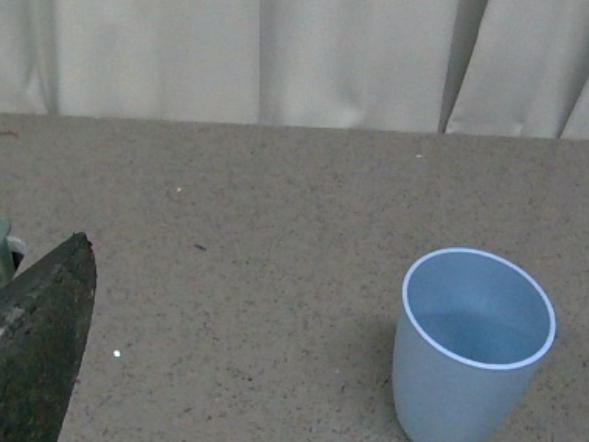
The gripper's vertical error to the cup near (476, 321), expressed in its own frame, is 21 cm down.
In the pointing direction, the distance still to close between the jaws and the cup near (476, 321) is 19 cm.
